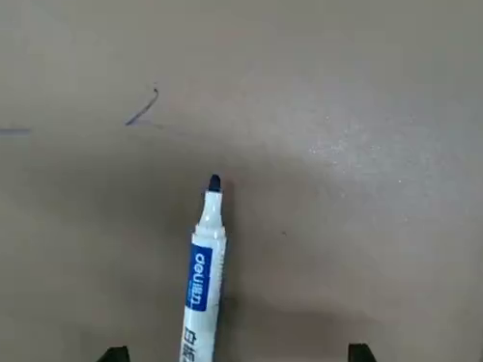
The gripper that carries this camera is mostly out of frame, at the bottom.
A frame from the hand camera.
Is the gripper lined up with the marker near [209, 239] to within 0.02 m? Answer in JSON. -> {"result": false}
